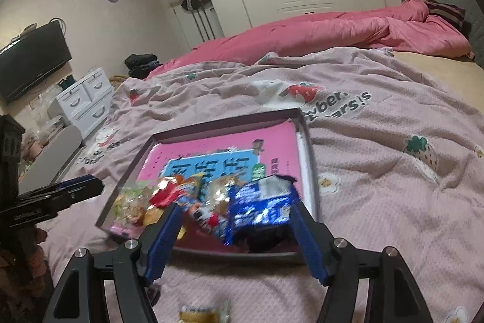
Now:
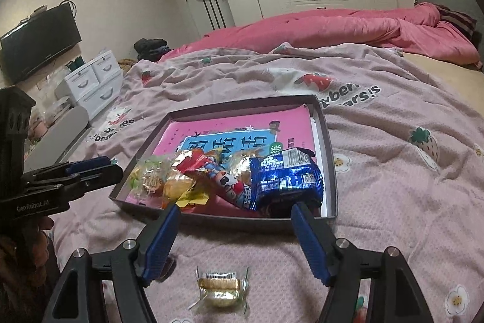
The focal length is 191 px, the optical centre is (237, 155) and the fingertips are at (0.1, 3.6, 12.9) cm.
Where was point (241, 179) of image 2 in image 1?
[218, 210]
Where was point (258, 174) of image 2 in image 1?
[233, 206]
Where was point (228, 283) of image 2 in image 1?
[207, 317]
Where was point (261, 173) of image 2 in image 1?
[236, 206]
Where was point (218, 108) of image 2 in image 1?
[200, 128]
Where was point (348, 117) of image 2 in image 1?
[336, 130]
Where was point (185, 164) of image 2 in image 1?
[159, 197]
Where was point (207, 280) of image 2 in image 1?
[187, 313]
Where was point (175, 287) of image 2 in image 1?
[161, 315]
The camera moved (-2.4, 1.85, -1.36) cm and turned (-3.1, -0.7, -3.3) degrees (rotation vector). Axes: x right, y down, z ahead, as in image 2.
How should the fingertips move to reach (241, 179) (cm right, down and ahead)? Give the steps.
Same point in image 1: (218, 210)
Lens distortion: small
With the camera's turn undone = (218, 210) rotated by (3.1, 0.7, 3.3) degrees = (218, 198)
Shift in x = 218 − 241 = -23 px
Pixels from centre = 218 − 237 = -19 px
Depth = (focal length × move right − pixels from centre × move ahead) ÷ shift = (191 × (-2.4) − (-19) × (-1.36)) ÷ (-23) = (-458.4 − 25.84) ÷ (-23) = -484.24 ÷ (-23) = 21.1 cm
Right of the camera = (x − centre x) × depth ÷ focal length = (241 − 237) × 21.1 ÷ 191 = 0.4 cm
Down from the camera = (y − centre y) × depth ÷ focal length = (179 − 155) × 21.1 ÷ 191 = 2.7 cm
From the fingertips = (right, down, depth) − fingertips = (0.4, 2.7, 21.1) − (0.1, 3.6, 12.9) = (0.3, -0.9, 8.2) cm
Between the fingers? no
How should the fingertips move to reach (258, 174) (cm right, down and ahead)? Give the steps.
Same point in image 1: (233, 206)
Lens distortion: small
With the camera's turn undone = (233, 206) rotated by (3.1, 0.7, 3.3) degrees = (233, 195)
Shift in x = 233 − 258 = -25 px
Pixels from centre = 233 − 237 = -4 px
Depth = (focal length × move right − pixels from centre × move ahead) ÷ shift = (191 × (-2.4) − (-4) × (-1.36)) ÷ (-25) = (-458.4 − 5.44) ÷ (-25) = -463.84 ÷ (-25) = 18.6 cm
Right of the camera = (x − centre x) × depth ÷ focal length = (258 − 237) × 18.6 ÷ 191 = 2.0 cm
Down from the camera = (y − centre y) × depth ÷ focal length = (174 − 155) × 18.6 ÷ 191 = 1.9 cm
From the fingertips = (right, down, depth) − fingertips = (2.0, 1.9, 18.6) − (0.1, 3.6, 12.9) = (1.9, -1.7, 5.7) cm
Between the fingers? no
